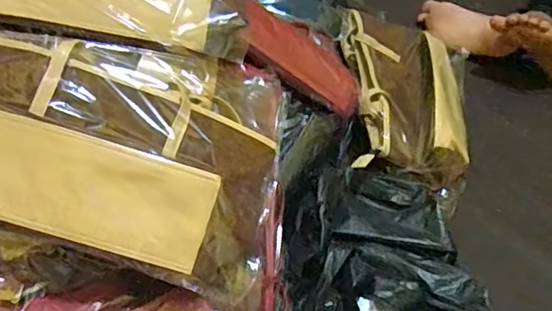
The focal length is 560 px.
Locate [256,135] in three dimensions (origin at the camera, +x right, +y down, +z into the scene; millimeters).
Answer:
(-24, -23, 669)

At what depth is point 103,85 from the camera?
0.62 metres

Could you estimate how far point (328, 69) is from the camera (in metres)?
0.96

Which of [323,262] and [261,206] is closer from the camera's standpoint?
[261,206]

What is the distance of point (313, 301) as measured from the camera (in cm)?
71.0

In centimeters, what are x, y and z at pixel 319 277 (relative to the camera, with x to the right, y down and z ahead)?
(5.6, 15.7, 71.6)

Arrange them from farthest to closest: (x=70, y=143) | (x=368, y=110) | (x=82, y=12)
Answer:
(x=368, y=110)
(x=82, y=12)
(x=70, y=143)

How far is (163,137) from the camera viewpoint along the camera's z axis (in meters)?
0.62

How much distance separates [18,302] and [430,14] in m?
1.01

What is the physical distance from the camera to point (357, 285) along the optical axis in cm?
72.1

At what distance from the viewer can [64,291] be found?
1.993 ft

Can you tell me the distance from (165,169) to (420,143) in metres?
0.50

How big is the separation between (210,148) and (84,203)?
0.505 feet

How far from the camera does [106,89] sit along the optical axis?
622 millimetres

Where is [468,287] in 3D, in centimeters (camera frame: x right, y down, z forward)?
(25.4, 17.5, 74.5)

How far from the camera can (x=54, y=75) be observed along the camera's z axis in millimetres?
611

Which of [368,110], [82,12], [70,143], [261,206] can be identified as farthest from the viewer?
[368,110]

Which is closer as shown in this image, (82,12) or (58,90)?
(58,90)

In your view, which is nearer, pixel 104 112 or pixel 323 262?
pixel 104 112

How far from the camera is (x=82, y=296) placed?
0.61m

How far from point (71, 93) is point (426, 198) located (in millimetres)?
513

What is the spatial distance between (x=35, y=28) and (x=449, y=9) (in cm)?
86.6

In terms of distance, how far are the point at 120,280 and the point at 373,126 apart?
0.48 metres
